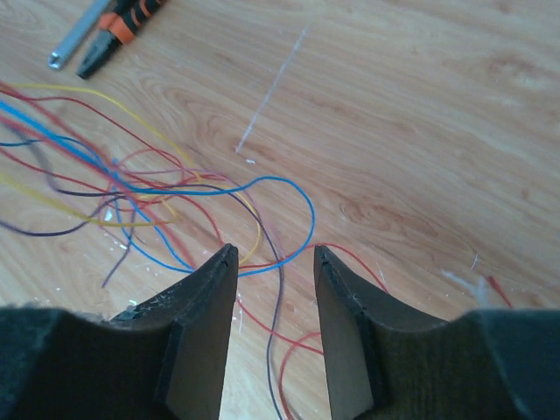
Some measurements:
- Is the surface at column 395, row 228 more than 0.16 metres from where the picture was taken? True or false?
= True
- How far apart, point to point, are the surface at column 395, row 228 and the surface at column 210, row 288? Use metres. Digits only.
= 0.224
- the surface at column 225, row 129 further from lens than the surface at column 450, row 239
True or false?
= True
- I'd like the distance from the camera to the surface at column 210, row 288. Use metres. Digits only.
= 0.096
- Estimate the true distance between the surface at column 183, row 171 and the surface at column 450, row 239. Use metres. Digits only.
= 0.257
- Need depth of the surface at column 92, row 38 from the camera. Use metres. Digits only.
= 0.453
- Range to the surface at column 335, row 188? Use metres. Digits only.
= 0.309
